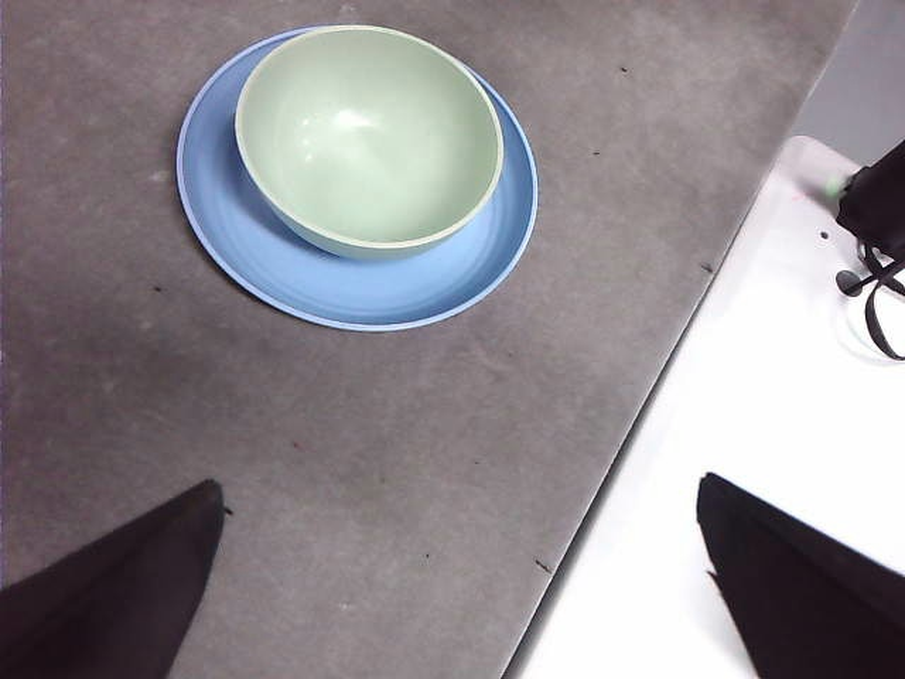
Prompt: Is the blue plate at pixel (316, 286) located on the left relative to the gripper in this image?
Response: yes

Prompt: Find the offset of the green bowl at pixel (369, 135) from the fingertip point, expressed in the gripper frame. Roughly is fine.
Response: left 0.06 metres / up 0.05 metres / forward 0.30 metres

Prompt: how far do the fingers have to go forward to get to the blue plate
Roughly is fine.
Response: 0.24 metres

